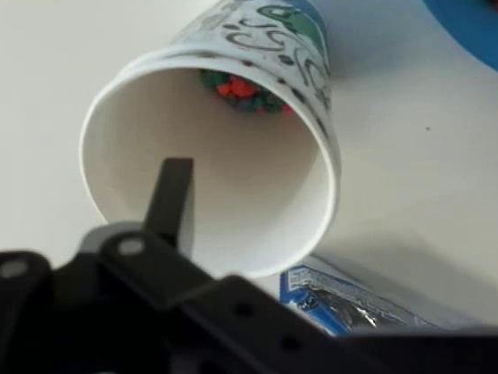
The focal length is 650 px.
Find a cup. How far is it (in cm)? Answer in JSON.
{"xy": [269, 166], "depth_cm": 28.2}
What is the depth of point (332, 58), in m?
0.32
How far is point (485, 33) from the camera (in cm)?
24.4
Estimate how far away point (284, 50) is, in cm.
22.7
